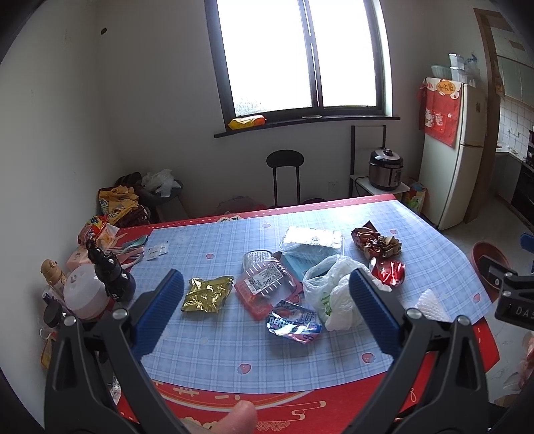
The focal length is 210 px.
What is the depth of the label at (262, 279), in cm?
49.8
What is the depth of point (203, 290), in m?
0.511
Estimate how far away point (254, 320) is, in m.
0.441
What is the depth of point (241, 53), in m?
1.147
